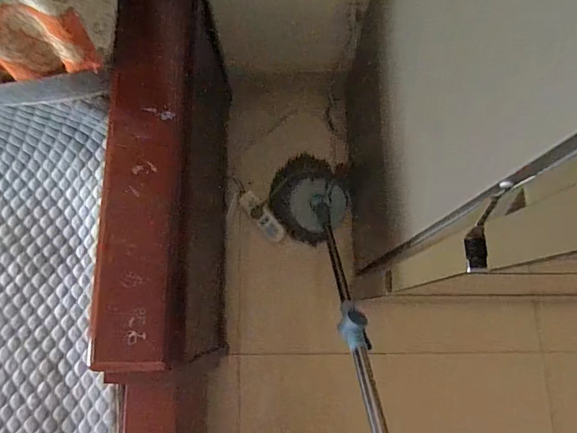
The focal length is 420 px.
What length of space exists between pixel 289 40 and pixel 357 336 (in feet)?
2.78

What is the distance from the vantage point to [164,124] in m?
0.65

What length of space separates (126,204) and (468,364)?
0.98 meters

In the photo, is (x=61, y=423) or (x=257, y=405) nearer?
(x=61, y=423)

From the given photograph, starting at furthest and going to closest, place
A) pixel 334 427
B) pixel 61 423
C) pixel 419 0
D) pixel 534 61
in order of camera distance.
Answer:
1. pixel 334 427
2. pixel 61 423
3. pixel 419 0
4. pixel 534 61

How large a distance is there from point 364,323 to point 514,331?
0.55 metres

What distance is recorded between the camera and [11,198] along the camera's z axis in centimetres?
77.3

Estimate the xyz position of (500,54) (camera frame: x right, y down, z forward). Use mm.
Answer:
(278, -212, 567)

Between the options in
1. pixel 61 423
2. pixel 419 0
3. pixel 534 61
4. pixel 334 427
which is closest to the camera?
pixel 534 61

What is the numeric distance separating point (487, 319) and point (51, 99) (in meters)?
1.12

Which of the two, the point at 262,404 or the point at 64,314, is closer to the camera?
the point at 64,314

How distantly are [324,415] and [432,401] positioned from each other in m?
0.30

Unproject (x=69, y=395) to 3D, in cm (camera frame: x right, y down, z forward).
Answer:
(-37.4, 30.5, 69.1)

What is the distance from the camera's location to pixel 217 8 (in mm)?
1137

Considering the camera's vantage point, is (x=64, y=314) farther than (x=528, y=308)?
No

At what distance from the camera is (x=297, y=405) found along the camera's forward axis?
1.09m

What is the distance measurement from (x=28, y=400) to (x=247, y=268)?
57.9 cm

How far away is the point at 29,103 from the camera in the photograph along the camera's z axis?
26.22 inches

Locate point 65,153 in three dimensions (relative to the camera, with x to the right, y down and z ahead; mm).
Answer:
(-424, -119, 765)

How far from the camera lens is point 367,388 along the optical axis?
0.67m

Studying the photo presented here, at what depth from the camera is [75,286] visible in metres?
0.73

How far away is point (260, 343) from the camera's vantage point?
1125mm

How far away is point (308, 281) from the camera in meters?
1.14
